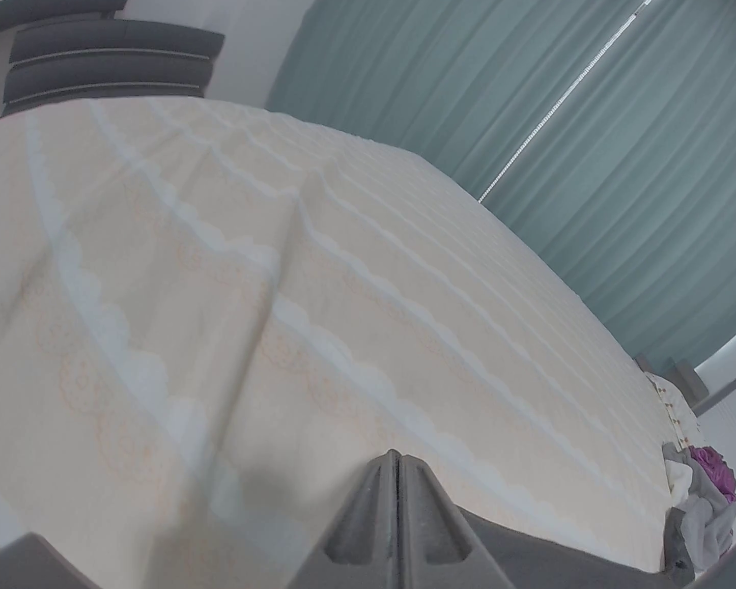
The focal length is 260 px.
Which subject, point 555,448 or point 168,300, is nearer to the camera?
point 168,300

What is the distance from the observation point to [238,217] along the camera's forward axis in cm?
16.6

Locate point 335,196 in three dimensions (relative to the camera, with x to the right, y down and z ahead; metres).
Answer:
(-0.034, -0.100, 0.265)

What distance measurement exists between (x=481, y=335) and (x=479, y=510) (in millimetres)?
143

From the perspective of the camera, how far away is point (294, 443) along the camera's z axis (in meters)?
0.088

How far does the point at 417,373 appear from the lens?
143 millimetres

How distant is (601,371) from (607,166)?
1156 millimetres

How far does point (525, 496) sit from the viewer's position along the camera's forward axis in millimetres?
110

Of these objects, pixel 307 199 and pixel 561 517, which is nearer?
pixel 561 517

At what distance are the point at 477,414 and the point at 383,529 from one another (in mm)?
113

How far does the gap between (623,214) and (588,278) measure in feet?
1.251

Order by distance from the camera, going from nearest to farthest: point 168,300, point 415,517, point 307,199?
point 415,517 < point 168,300 < point 307,199

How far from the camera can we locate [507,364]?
200mm

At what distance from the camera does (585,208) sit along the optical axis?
1.008m

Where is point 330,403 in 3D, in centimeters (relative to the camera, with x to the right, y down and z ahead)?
(-1.7, 4.6, 10.7)

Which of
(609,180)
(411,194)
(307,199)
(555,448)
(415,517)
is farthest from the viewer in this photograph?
(609,180)

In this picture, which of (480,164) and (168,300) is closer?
(168,300)

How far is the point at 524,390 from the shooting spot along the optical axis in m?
0.186

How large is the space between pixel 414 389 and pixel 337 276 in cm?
8.5

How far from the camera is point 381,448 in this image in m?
0.102

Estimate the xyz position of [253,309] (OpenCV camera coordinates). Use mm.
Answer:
(-54, 6, 120)

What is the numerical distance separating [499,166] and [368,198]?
117.9 cm

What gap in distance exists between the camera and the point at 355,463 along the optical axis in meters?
0.092
